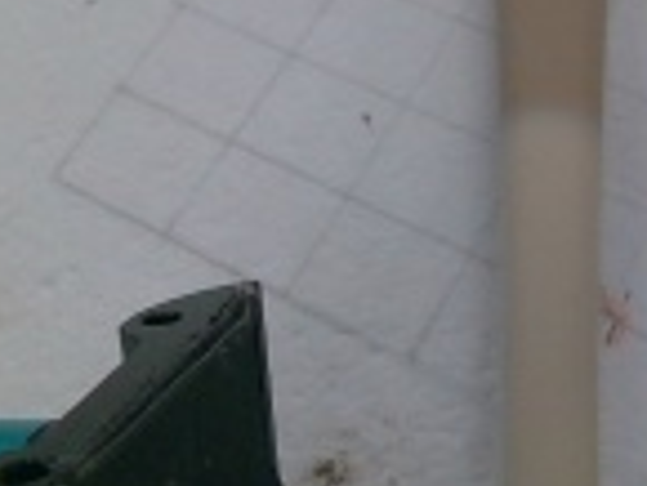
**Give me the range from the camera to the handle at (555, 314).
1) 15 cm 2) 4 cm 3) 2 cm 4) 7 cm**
1

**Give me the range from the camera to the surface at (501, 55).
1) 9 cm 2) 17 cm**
2

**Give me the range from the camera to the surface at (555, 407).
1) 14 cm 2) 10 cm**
1

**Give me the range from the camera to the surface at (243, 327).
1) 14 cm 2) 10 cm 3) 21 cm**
2

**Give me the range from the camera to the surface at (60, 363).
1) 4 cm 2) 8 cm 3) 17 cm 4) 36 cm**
3

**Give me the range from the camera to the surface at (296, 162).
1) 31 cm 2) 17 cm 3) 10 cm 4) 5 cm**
2

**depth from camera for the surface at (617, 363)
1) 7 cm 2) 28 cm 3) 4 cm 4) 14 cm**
4

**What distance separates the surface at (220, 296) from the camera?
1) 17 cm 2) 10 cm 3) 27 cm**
2

